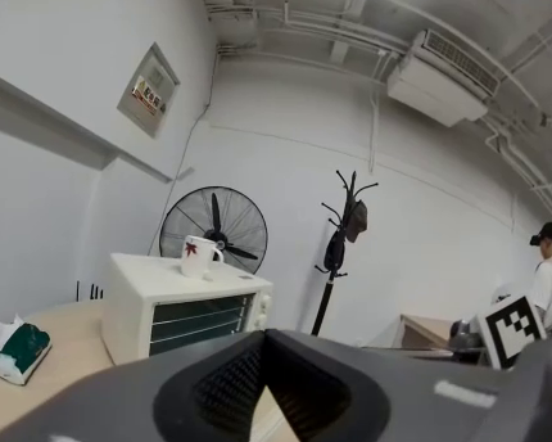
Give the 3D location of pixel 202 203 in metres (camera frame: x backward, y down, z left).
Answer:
(-1.199, -0.118, 0.476)

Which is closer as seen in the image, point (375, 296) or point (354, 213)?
point (354, 213)

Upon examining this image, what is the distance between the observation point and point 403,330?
5.238 ft

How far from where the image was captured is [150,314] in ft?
0.870

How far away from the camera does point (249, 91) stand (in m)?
1.836

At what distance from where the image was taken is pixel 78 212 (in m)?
0.839

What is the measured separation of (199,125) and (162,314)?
190.8cm

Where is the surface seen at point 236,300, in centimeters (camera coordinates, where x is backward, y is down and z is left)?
(-52.4, 22.9, 11.2)

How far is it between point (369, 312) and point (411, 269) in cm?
60.9

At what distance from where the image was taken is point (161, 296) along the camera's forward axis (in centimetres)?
28.1

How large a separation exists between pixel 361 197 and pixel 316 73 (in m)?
1.430

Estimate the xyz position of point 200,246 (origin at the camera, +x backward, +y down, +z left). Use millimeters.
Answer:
(-412, 55, 169)

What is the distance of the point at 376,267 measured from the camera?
168.4 cm

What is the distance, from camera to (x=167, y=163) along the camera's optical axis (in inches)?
58.11

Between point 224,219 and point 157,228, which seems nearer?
point 224,219

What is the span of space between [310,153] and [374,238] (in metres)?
0.986

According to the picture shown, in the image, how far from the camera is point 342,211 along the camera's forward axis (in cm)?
172.9

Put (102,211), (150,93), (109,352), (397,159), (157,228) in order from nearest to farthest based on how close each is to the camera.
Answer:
(109,352) < (102,211) < (150,93) < (157,228) < (397,159)

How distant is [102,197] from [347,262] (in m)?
1.951

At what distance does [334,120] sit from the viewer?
1831 millimetres

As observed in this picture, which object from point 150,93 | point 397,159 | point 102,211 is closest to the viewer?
point 102,211

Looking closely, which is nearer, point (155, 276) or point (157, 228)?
point (155, 276)

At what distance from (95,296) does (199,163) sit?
1.412m
